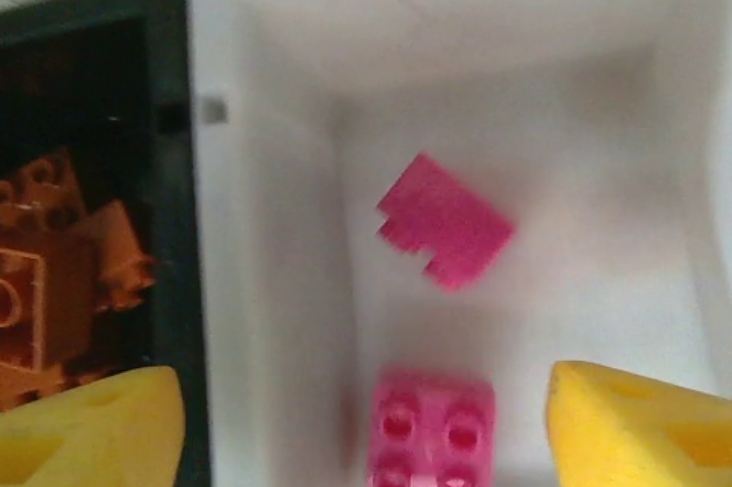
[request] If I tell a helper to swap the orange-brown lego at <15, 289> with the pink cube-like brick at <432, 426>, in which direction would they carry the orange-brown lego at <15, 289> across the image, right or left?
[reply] right
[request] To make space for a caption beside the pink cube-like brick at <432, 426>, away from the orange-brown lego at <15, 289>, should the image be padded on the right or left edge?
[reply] right
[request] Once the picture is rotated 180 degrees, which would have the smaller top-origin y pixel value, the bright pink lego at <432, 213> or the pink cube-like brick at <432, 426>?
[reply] the pink cube-like brick
